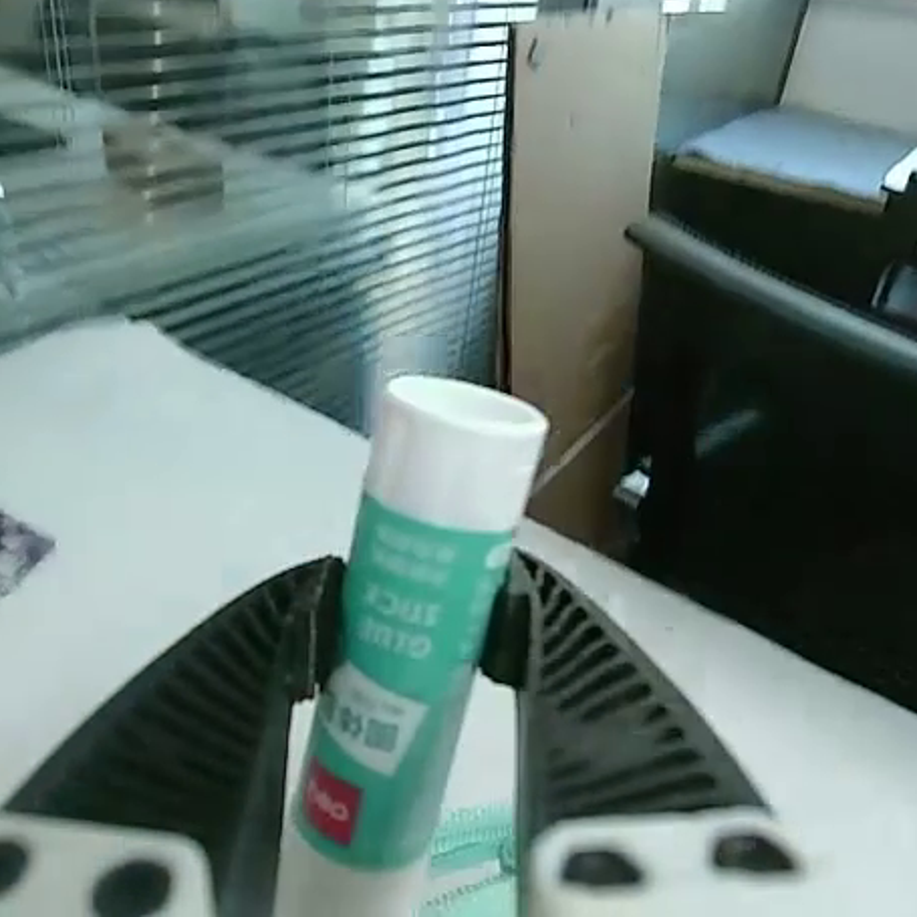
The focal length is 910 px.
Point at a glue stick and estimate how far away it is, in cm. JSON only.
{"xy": [458, 444], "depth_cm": 12.1}
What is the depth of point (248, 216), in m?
0.923
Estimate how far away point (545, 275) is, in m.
1.222
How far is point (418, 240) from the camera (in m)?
1.145
